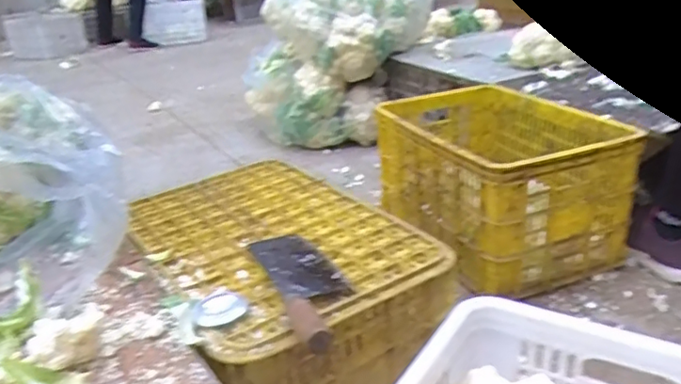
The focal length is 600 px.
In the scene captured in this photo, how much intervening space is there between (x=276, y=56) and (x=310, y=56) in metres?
0.298

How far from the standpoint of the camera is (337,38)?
6.821ft

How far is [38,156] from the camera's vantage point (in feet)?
2.797

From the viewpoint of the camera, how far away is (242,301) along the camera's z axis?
0.746m

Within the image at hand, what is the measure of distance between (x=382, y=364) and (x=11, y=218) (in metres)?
0.557

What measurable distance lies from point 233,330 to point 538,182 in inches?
28.17

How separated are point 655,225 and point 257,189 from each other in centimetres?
86.2

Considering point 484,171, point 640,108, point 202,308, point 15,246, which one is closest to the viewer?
point 202,308

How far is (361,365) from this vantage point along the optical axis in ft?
2.529

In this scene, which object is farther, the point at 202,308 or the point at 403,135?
the point at 403,135

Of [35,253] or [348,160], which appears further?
[348,160]

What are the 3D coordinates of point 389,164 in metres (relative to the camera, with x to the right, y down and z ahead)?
(0.131, -0.073, 1.583)

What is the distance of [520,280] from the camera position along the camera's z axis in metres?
1.224

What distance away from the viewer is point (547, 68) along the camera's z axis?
1816 mm

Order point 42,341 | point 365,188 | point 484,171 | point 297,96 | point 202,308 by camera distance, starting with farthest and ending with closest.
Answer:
1. point 297,96
2. point 365,188
3. point 484,171
4. point 202,308
5. point 42,341

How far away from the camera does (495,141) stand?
174.9 centimetres

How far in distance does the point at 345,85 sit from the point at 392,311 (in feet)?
4.836

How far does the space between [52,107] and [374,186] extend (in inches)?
43.01

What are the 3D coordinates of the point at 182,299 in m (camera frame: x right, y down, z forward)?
(-0.203, 0.139, 0.771)

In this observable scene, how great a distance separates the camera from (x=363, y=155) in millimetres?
2173

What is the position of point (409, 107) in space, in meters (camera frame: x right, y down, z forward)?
(0.193, -0.235, 1.669)

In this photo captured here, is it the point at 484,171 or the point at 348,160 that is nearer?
the point at 484,171

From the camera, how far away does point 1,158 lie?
2.534ft
